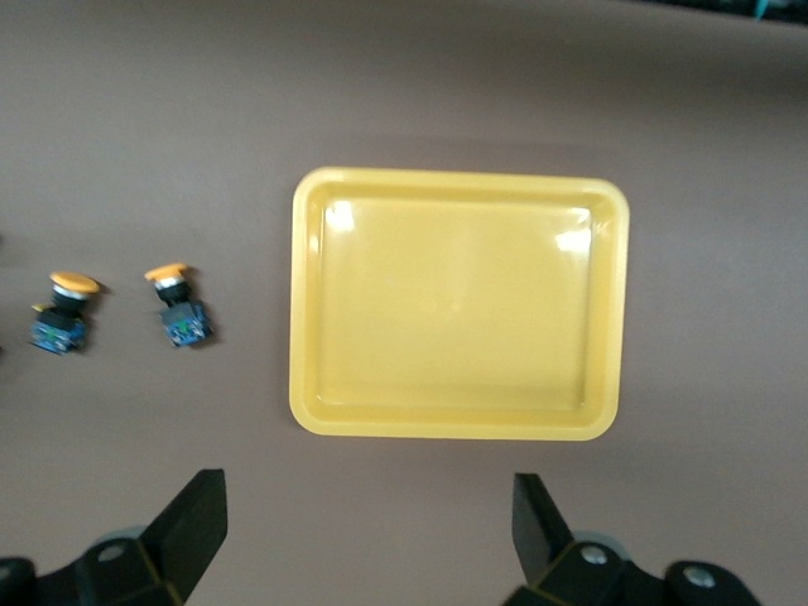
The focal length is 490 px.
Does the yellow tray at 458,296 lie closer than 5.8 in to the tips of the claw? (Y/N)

N.

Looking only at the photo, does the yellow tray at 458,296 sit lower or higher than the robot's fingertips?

Higher.

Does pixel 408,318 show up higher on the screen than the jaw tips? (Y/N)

Y.

